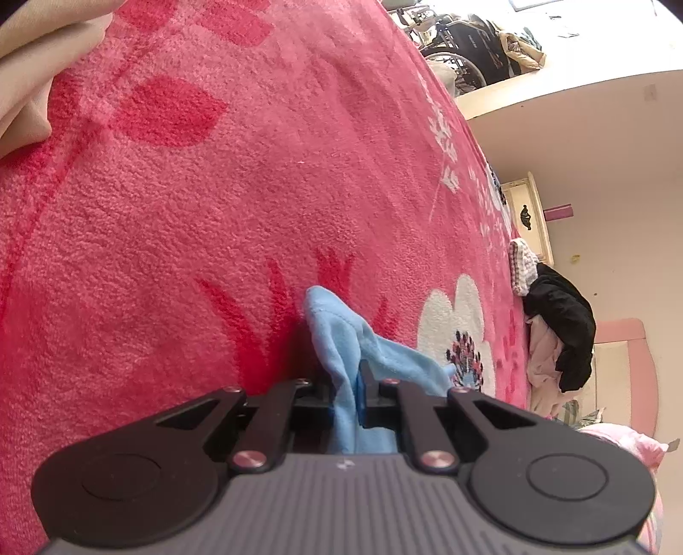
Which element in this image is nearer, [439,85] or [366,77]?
[366,77]

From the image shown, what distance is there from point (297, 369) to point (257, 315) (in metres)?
0.031

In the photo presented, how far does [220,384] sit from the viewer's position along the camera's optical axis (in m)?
0.108

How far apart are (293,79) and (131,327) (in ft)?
0.555

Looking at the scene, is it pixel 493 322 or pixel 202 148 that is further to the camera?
pixel 493 322

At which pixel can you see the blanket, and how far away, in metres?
[235, 171], 0.128 metres

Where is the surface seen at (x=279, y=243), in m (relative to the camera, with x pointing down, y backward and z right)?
(-0.022, -0.142, -0.030)

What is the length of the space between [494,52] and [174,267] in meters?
1.995

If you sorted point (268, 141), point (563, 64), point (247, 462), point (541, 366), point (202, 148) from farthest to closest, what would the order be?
point (563, 64)
point (541, 366)
point (268, 141)
point (202, 148)
point (247, 462)

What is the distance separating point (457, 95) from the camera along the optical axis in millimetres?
1485

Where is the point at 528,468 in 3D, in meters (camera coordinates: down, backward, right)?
(0.037, -0.051, 0.038)

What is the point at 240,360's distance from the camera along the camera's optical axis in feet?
0.385

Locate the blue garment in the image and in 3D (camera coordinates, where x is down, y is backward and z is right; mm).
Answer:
[342, 333], at (18, -137, -1)

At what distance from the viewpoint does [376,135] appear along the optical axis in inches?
9.16

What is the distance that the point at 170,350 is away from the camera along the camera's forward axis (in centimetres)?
9.6

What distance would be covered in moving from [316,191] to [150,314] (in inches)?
4.30

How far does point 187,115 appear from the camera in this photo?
0.359ft

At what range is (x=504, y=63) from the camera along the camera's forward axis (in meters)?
1.292

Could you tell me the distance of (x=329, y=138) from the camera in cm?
18.4
